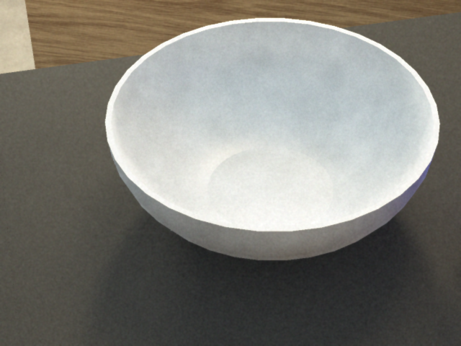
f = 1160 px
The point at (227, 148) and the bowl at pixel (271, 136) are 0.028 m apart.
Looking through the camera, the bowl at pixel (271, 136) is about 0.693 m away.
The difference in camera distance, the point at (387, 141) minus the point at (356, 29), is -0.120 m.
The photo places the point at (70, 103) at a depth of 0.727 m.
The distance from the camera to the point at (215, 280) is 0.615 m.
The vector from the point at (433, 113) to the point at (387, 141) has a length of 0.047 m.
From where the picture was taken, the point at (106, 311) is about 0.600 m away.
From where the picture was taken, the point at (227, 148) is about 0.686 m away.
